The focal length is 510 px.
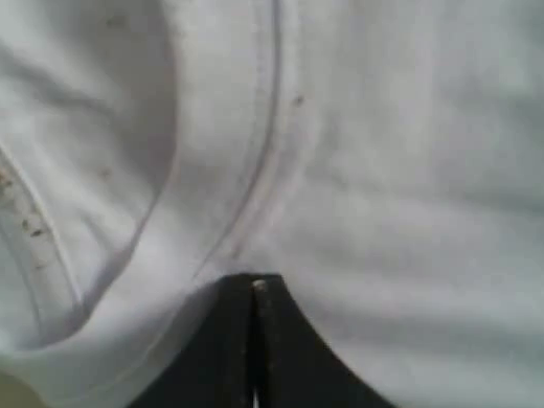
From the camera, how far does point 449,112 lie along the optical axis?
108mm

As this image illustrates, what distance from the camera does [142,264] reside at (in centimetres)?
10.9

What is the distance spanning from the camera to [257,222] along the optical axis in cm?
11.1

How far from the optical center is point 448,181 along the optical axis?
11.2cm

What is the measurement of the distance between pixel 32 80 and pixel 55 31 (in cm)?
1.0

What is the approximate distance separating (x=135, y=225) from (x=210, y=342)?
0.113 ft

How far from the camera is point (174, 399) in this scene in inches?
2.81

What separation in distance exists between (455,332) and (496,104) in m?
0.052

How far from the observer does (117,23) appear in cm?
9.9

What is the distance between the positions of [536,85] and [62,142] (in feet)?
0.317

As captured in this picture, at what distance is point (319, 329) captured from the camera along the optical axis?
119mm

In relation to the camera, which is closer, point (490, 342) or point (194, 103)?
point (194, 103)

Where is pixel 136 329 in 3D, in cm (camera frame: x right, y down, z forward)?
(-2.9, 2.7, 11.1)

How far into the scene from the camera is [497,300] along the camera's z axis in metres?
0.120

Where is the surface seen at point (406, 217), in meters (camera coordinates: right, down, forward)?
(0.029, 0.003, 0.114)

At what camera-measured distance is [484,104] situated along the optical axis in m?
0.108

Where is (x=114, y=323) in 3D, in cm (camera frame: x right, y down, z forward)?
(-3.4, 2.5, 11.0)

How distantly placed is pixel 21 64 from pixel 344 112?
0.213 ft
